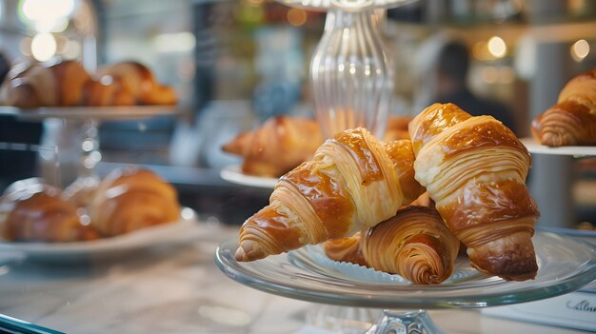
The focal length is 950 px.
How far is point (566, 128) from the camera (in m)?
0.748
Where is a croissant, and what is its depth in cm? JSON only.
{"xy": [332, 194], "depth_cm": 65.5}
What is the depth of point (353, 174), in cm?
65.6
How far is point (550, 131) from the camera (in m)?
0.754
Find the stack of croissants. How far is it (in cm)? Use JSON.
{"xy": [407, 201], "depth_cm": 67.4}
